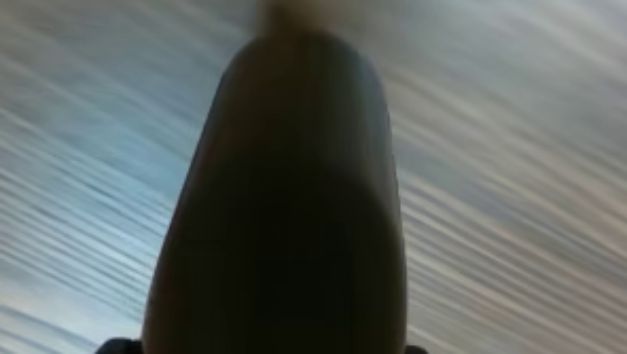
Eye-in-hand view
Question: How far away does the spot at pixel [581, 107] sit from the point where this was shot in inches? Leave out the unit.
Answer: 6.5

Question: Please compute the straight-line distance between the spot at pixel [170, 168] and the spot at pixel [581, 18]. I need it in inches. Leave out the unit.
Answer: 4.0

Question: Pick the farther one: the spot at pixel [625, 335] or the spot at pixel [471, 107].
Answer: spot at pixel [625, 335]

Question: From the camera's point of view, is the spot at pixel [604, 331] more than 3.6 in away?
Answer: yes

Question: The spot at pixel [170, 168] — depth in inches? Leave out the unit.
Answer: 6.8

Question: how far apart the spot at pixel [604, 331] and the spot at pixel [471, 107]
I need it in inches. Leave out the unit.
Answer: 3.2

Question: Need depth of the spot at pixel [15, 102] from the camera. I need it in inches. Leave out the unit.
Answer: 6.5

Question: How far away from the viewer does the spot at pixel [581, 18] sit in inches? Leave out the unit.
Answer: 6.0

